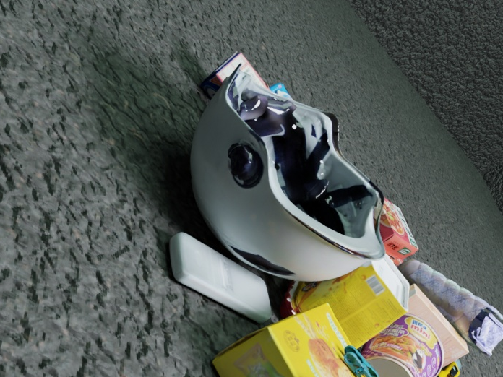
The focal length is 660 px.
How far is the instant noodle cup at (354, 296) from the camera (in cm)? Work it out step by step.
Endpoints: (283, 316), (407, 280)
Physical span ~ 15.3 cm
Span in the image = sqrt((407 - 283)**2 + (316 - 280)**2) = 129 px
Depth = focal length * physical span / span in the image = 660 * 15.3 / 129 = 78.3 cm
